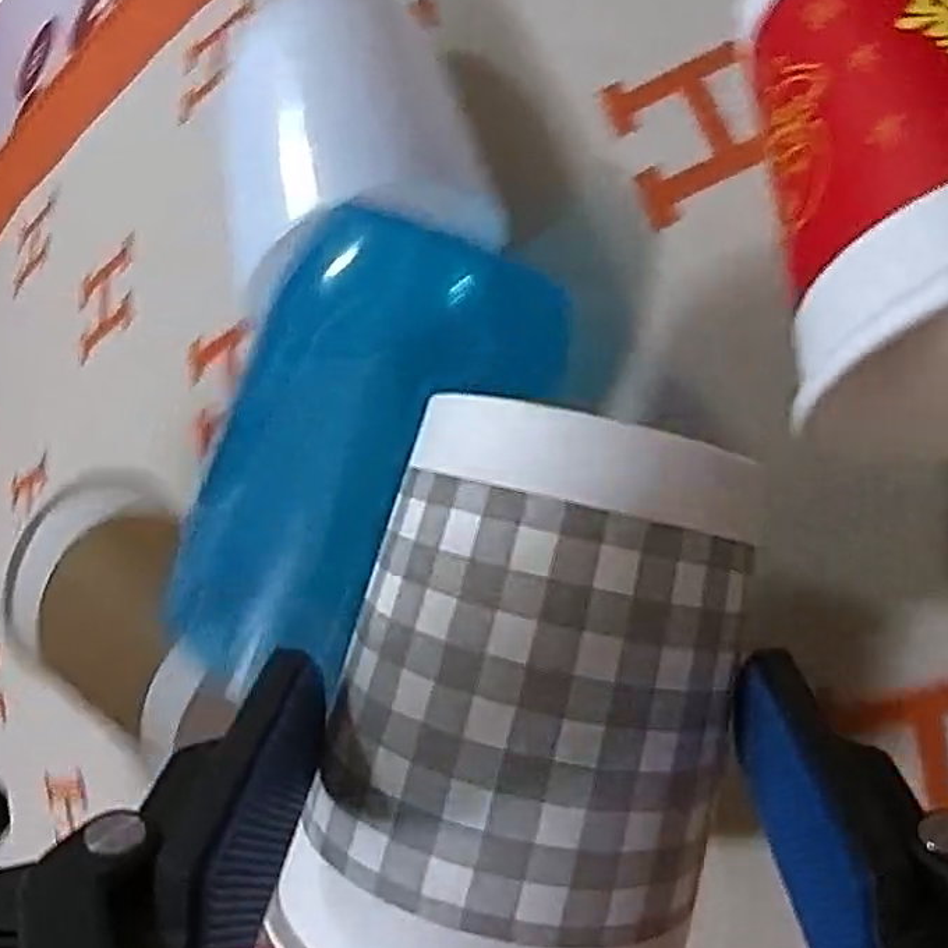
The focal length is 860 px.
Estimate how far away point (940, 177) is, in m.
0.092
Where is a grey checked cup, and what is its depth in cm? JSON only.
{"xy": [529, 725], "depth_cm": 10.3}
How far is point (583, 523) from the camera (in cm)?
10.7
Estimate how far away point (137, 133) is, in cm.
35.1
